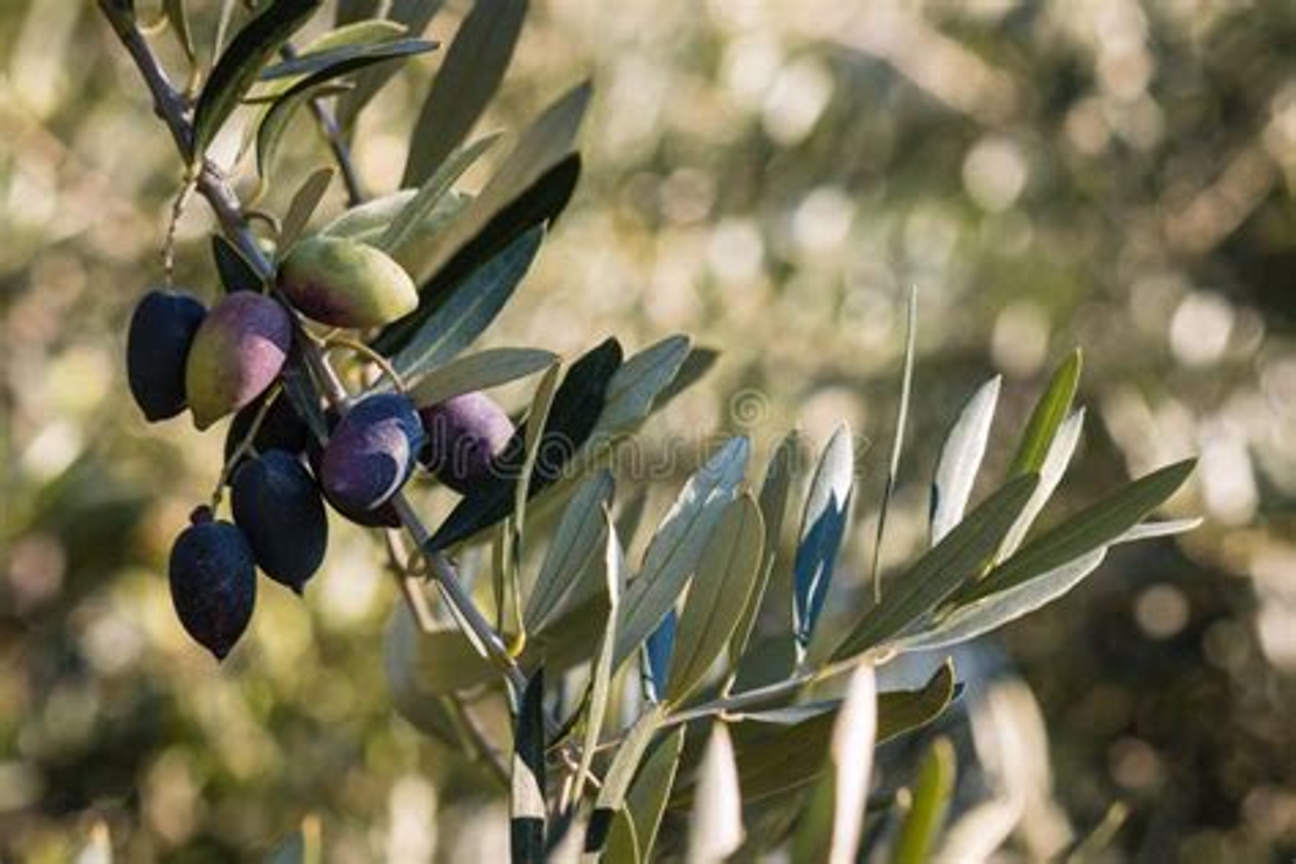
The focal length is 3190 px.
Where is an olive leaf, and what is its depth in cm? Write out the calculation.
Position in the image: (602, 654)
Opposite edges: (578, 799), (605, 509)
Size in pixels = √((605 - 578)² + (799 - 509)²) = 291 px
Real size ≈ 4.2 cm
Distance = focal length · real size / size in pixels = 3190 · 4.2 / 291 = 46.0 cm
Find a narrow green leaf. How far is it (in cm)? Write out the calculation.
Position in the image: (898, 436)
Opposite edges: (873, 594), (917, 288)
Size in pixels = √((917 - 873)² + (594 - 288)²) = 309 px
Real size ≈ 4.8 cm
Distance = focal length · real size / size in pixels = 3190 · 4.8 / 309 = 49.6 cm
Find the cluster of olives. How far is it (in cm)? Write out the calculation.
Position in the image: (280, 438)
Opposite edges: (214, 652), (356, 241)
Size in pixels = √((356 - 214)² + (652 - 241)²) = 435 px
Real size ≈ 6.6 cm
Distance = focal length · real size / size in pixels = 3190 · 6.6 / 435 = 48.4 cm
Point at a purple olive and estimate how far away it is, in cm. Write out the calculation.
Position in the image: (214, 583)
Opposite edges: (203, 507), (220, 657)
Size in pixels = √((220 - 203)² + (657 - 507)²) = 151 px
Real size ≈ 2.3 cm
Distance = focal length · real size / size in pixels = 3190 · 2.3 / 151 = 48.6 cm
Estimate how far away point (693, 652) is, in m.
0.489
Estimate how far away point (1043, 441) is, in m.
0.508
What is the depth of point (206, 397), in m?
0.475
